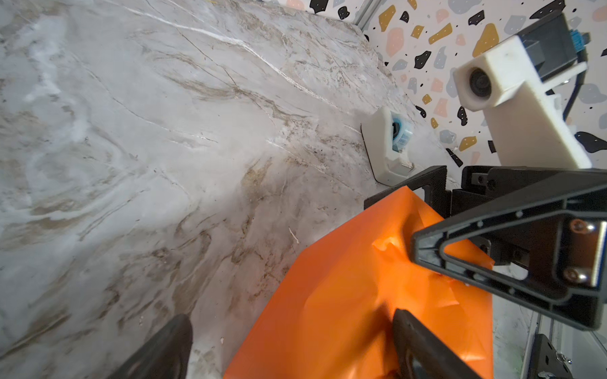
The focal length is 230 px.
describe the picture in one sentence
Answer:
A wrist-view shot of a shiny orange package by dark gripper fingers, with a second black gripper and a white camera-like device over a marbled surface.
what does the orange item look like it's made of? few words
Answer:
Shiny plastic film
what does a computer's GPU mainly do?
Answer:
A GPU runs many calculations in parallel, mainly for rendering graphics and similar heavy workloads.
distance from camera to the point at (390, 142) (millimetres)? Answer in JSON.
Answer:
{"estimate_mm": 359}
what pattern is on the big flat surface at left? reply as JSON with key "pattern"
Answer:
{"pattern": "marble veining"}
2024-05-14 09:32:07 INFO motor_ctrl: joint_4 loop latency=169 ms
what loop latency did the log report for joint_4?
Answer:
The log reported a loop latency of 169 ms for joint_4.
